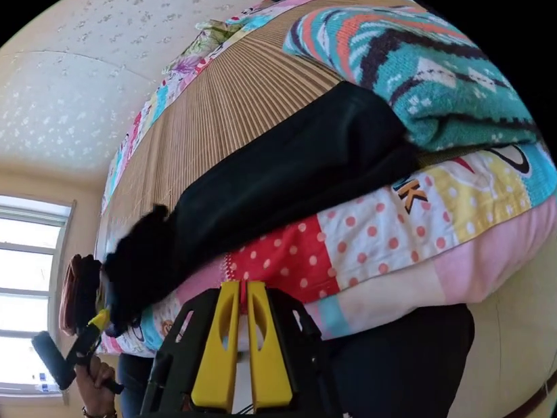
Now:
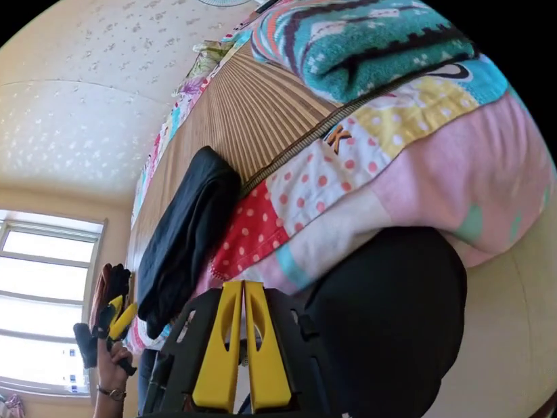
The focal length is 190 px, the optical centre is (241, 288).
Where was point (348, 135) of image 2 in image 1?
[424, 198]
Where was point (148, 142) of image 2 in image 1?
[127, 120]
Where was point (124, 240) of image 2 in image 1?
[93, 225]
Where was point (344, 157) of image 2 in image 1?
[416, 221]
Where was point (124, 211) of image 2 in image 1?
[95, 193]
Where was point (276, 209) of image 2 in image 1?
[331, 256]
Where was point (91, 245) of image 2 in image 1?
[57, 229]
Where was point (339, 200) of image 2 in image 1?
[404, 268]
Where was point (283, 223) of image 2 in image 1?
[336, 274]
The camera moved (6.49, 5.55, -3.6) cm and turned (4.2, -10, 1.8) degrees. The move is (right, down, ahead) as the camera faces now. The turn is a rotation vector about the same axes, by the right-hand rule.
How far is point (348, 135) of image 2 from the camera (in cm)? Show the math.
In image 1: (424, 198)
Lens distortion: too large to triangulate
Depth: about 11.0 cm
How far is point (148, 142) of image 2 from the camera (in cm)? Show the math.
In image 1: (127, 120)
Lens distortion: too large to triangulate
Depth: about 127.4 cm
